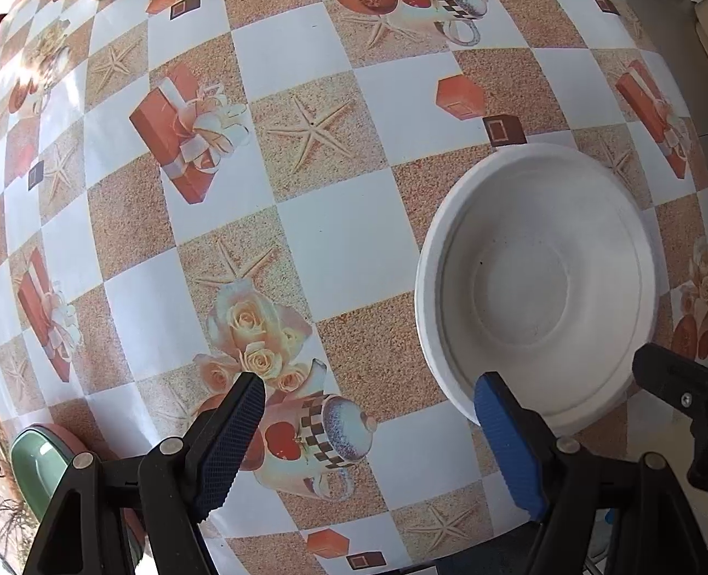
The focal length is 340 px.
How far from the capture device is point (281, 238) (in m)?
0.17

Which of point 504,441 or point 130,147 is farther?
point 130,147

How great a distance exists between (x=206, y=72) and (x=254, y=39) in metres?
0.04

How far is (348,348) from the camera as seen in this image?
17.3 cm

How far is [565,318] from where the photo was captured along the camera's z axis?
0.16m

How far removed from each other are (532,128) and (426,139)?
2.74 inches

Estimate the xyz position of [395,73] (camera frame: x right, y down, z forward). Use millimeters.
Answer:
(22, -122, 164)

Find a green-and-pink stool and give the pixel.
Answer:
(43,464)

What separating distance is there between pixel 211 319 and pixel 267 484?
0.11 metres

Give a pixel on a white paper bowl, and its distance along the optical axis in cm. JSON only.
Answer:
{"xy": [535, 289], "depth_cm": 16.5}

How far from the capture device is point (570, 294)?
0.16m

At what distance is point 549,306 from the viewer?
0.17 metres

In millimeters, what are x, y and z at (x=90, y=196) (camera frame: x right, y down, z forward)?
(-175, -60, 167)

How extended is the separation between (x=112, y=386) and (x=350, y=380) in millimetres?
160

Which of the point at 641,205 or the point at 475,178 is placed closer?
the point at 475,178

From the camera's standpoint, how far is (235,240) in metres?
0.17

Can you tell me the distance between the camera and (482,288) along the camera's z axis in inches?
6.52

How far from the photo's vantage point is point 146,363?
6.83 inches

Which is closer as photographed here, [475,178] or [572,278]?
[475,178]
